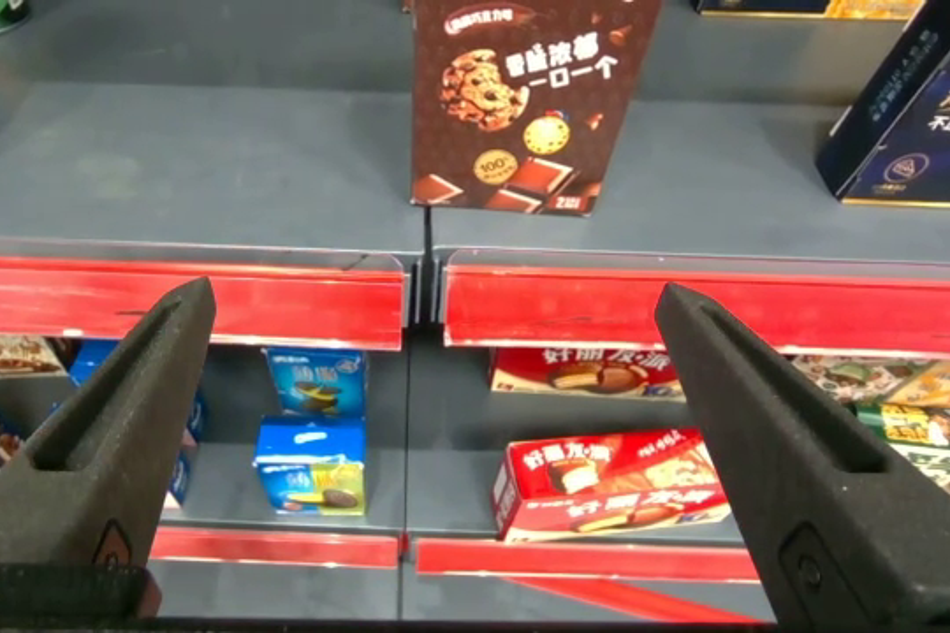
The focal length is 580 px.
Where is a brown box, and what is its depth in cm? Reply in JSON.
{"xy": [528, 62], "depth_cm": 24.2}
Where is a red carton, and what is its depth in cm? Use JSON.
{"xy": [595, 484], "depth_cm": 50.1}
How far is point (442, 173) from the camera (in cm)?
28.5
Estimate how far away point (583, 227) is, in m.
0.289
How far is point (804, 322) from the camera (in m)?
0.276
